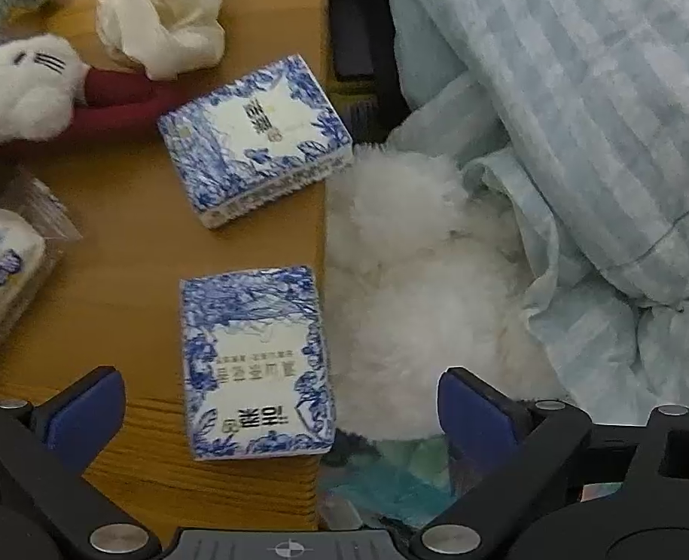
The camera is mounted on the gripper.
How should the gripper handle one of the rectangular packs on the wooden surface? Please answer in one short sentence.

It should grip the pack gently by its opposite sides so as not to crush it.

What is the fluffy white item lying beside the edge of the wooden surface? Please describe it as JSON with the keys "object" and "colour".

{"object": "fluffy, furry item", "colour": "white"}

Need depth of the striped pale-blue quilt seen at (630,34) from the camera.

19.0 centimetres.

Can you tell how far the spot at (687,319) is from the camera?

Somewhere near 20.0 centimetres.

Checking: how far is the striped pale-blue quilt seen at (630,34) from the spot at (106,65)?

About 22.3 centimetres apart.

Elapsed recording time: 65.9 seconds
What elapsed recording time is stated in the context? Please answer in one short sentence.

The stated elapsed recording time is 65.9 seconds.

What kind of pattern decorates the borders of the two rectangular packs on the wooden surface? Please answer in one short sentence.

The packs are decorated with a blue floral pattern on a white background.

